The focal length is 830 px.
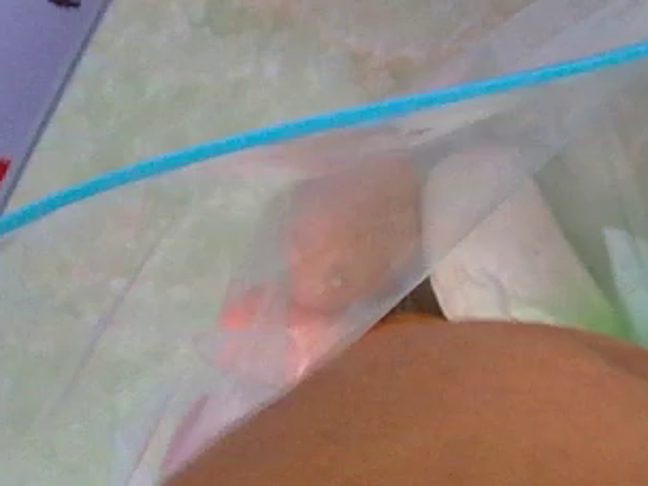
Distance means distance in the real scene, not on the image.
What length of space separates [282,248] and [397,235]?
0.224ft

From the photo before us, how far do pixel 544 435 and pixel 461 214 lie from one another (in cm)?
26.7

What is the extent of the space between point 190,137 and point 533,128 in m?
0.216

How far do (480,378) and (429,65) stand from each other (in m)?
0.316

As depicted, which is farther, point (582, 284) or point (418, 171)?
point (418, 171)

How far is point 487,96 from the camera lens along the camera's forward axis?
1.176 feet

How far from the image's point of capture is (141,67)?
0.534 metres

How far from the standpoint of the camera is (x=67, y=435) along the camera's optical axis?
461 mm

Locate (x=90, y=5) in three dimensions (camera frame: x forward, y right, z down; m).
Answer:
(0.677, -0.185, -0.190)

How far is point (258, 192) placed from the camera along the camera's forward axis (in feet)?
1.409

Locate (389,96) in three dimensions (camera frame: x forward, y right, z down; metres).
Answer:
(0.399, 0.032, -0.071)

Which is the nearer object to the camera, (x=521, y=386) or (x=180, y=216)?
(x=521, y=386)

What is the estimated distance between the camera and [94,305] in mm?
482

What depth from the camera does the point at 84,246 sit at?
50.5cm

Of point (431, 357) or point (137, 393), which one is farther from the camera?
point (137, 393)

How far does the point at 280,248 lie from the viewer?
0.408 meters

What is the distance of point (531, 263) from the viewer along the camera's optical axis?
12.57 inches
